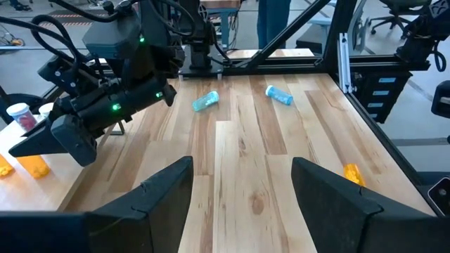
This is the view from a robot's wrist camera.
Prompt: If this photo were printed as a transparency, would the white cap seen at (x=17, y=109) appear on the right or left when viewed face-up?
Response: left

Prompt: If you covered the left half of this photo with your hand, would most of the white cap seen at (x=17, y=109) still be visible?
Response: no

